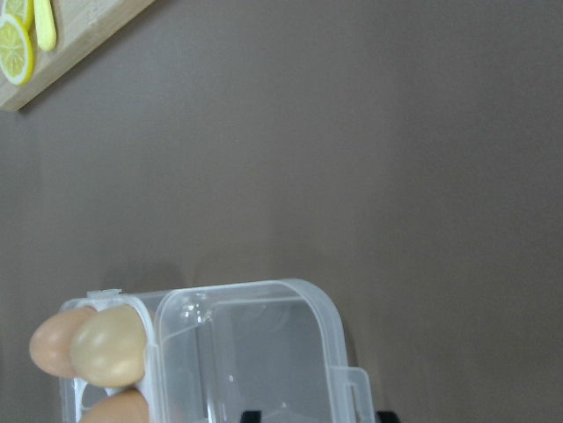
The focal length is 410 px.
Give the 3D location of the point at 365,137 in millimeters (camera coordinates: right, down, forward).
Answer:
(36, -32, 178)

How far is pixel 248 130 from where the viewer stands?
0.721 ft

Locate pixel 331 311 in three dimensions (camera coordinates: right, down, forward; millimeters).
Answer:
(22, 46, 185)

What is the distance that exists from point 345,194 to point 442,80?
0.199 feet

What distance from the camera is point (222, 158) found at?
232 mm

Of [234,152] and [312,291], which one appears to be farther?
[234,152]

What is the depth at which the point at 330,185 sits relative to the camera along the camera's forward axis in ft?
0.619

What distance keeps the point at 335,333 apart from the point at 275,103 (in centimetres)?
11.6

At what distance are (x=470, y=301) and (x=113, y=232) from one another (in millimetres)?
245

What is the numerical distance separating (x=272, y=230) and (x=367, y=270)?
55 millimetres

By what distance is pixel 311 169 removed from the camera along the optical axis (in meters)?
0.195

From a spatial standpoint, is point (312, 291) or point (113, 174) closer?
point (312, 291)

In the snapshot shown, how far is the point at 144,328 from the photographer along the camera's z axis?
0.698 feet

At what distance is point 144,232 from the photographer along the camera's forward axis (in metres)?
0.277

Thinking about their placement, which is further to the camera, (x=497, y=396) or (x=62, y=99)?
(x=62, y=99)

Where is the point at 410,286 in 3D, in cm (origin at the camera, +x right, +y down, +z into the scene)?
(5.2, 3.1, 16.6)

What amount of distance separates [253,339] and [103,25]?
0.239 m

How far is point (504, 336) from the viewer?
5.71 inches

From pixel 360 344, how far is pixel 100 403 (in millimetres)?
137

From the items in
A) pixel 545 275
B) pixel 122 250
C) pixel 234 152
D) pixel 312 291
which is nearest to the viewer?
pixel 545 275

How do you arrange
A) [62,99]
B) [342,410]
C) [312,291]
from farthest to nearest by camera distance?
1. [62,99]
2. [312,291]
3. [342,410]

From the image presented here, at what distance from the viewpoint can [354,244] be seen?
0.595 feet

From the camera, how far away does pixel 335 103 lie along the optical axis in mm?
187
